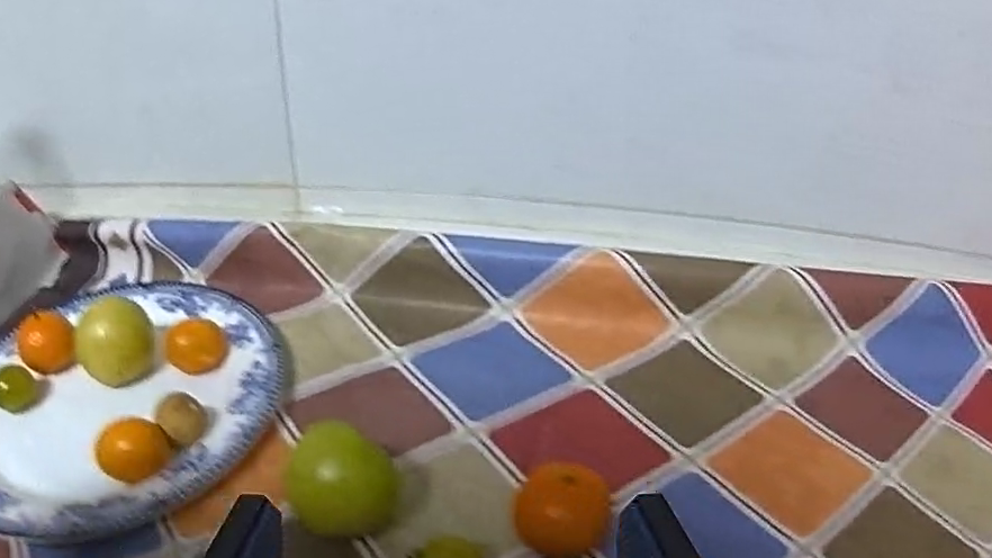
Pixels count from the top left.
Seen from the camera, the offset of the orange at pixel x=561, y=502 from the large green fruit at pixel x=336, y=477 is 9.0 cm right, 0.9 cm down and 0.5 cm back.
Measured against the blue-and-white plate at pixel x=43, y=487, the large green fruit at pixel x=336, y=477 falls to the right in the image.
